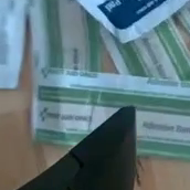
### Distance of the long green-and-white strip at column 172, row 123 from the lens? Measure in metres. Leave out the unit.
0.159

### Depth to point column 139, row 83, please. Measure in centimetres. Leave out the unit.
16.4

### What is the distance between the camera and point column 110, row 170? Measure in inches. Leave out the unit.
2.7

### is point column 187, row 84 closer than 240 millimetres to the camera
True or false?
true

